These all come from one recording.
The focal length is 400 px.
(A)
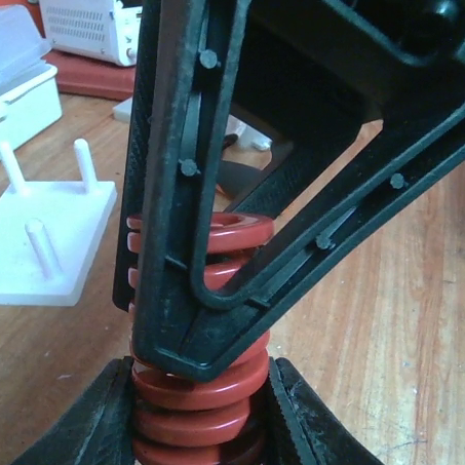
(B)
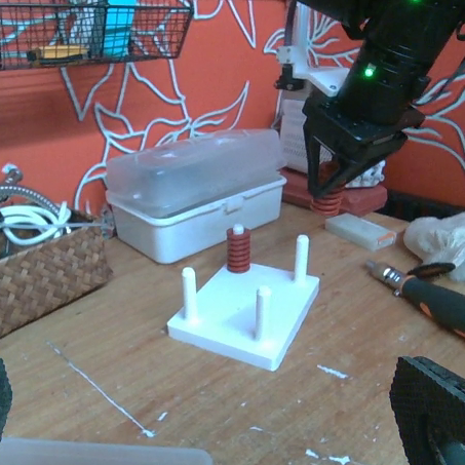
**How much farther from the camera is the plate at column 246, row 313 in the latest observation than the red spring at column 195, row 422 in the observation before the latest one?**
13.9 inches

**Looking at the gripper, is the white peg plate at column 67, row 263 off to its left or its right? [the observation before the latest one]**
Left

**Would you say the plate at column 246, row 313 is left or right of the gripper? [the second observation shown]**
Right

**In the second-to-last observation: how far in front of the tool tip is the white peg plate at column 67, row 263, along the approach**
9.1 inches

